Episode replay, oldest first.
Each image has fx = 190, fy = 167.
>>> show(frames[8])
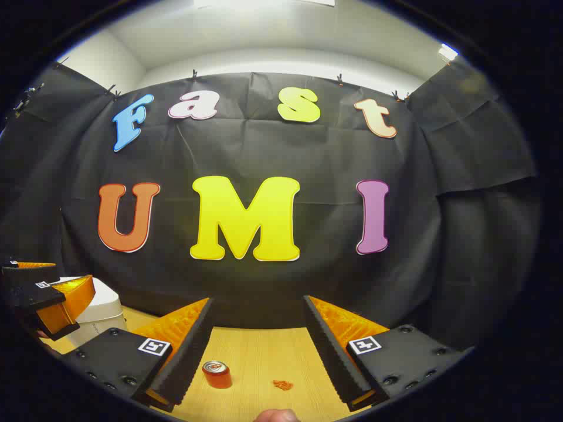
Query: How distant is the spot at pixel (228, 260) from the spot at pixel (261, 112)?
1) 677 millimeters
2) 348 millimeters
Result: 1
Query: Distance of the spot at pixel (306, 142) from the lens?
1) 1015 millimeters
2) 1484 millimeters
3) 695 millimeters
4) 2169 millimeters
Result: 3
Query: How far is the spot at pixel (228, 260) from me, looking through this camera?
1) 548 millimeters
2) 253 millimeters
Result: 1
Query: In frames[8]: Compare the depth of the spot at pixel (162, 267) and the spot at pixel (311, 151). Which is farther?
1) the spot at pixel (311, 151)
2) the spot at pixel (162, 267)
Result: 1
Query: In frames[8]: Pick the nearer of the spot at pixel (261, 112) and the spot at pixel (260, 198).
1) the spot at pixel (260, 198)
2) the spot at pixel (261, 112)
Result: 1
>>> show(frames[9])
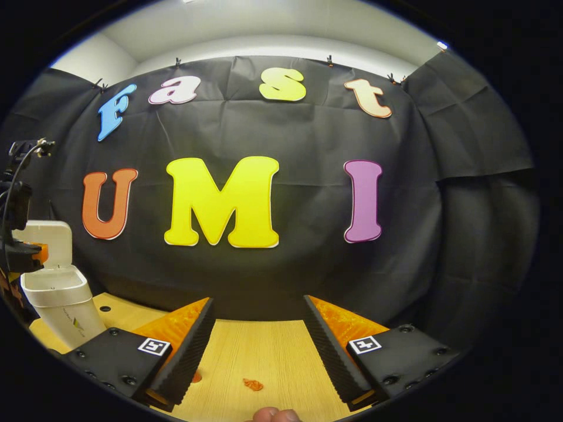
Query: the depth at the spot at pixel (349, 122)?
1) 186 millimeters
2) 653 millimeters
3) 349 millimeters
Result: 2
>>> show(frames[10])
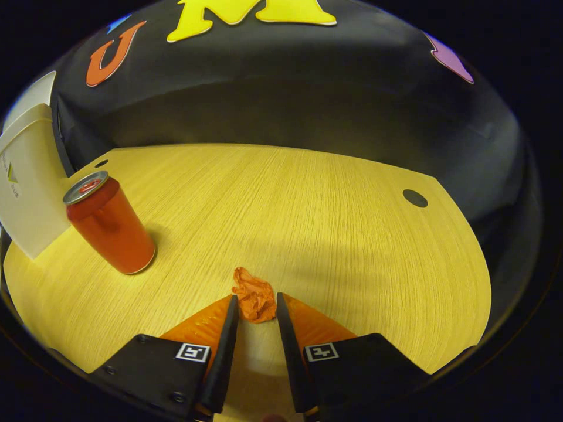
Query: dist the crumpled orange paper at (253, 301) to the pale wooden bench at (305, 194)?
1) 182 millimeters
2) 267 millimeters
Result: 1
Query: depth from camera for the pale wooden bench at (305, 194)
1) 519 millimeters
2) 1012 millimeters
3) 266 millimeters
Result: 3
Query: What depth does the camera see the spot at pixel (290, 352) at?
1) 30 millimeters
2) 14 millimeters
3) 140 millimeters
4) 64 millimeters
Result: 4
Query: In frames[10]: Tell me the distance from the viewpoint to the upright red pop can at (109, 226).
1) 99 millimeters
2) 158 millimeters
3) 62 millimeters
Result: 1
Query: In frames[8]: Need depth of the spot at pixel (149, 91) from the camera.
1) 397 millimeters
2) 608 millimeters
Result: 2
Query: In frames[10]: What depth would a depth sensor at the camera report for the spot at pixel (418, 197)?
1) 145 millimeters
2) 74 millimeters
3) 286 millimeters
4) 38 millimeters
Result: 3
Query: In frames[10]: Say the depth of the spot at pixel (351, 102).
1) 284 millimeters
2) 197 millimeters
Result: 1
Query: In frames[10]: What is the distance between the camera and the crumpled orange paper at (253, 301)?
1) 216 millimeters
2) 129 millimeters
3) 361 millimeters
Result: 2
